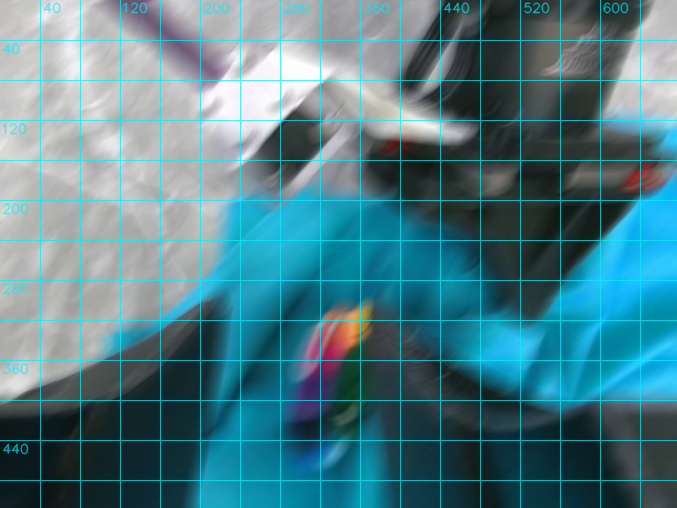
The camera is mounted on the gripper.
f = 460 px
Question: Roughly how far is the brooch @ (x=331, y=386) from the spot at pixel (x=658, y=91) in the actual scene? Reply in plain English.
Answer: Measured in 3D, the distance from the brooch @ (x=331, y=386) to the spot at pixel (x=658, y=91) is 28.1 centimeters.

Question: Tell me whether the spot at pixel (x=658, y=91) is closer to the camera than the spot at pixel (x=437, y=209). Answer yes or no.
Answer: no

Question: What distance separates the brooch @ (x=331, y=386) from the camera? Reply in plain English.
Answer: The camera is separated from the brooch @ (x=331, y=386) by 18.1 centimeters.

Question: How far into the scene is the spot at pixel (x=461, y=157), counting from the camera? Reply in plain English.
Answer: The depth of the spot at pixel (x=461, y=157) is 14.2 centimeters.

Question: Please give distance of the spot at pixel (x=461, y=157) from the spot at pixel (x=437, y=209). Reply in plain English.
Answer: The actual distance between the spot at pixel (x=461, y=157) and the spot at pixel (x=437, y=209) is close to 2.2 centimeters.

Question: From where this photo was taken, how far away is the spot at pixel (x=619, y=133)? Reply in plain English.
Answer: The scene depth at the spot at pixel (x=619, y=133) is 15.8 centimeters.

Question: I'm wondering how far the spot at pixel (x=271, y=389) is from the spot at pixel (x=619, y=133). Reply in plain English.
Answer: A string stretched from the spot at pixel (x=619, y=133) to the spot at pixel (x=271, y=389) would measure 18.2 centimeters.

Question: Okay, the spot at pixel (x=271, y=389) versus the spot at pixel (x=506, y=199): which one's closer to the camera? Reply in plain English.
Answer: Weighing the spot at pixel (x=271, y=389) against the spot at pixel (x=506, y=199) for camera distance, the nearer is the spot at pixel (x=506, y=199).

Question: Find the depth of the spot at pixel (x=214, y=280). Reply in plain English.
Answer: Along the camera's viewing axis, the spot at pixel (x=214, y=280) is 22.7 centimeters out.

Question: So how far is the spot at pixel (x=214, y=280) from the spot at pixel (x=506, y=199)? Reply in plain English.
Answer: The real-world distance between the spot at pixel (x=214, y=280) and the spot at pixel (x=506, y=199) is approximately 14.1 centimeters.

